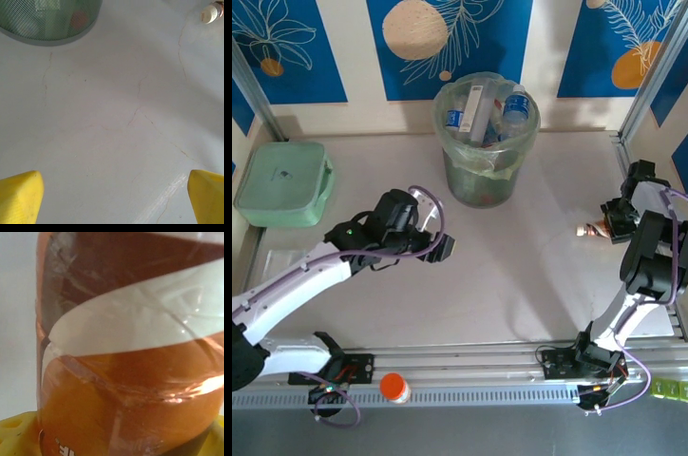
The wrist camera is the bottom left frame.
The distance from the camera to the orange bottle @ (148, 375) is 57 mm.
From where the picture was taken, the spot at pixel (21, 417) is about 87 mm away.
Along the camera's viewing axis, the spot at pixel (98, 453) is 67 mm out.
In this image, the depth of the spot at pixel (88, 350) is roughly 58 mm.
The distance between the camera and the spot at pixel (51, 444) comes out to 75 mm.
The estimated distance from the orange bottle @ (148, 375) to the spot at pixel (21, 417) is 54 mm.
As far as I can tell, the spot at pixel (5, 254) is 121 mm from the camera.
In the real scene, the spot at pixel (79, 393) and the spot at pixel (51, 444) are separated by 25 mm, point to point.
